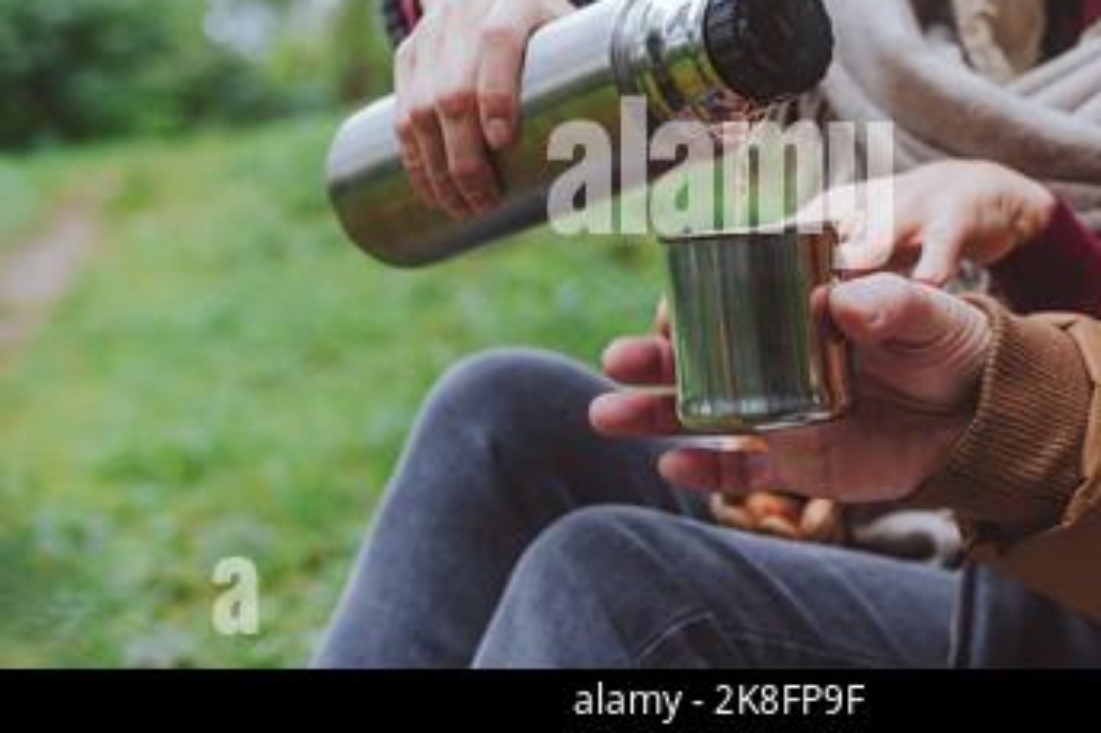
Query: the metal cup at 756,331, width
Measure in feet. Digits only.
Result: 0.3
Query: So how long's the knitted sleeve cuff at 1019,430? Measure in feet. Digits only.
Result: 0.3
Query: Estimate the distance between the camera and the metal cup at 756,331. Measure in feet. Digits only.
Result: 3.9
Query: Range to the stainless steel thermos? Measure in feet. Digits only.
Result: 4.4
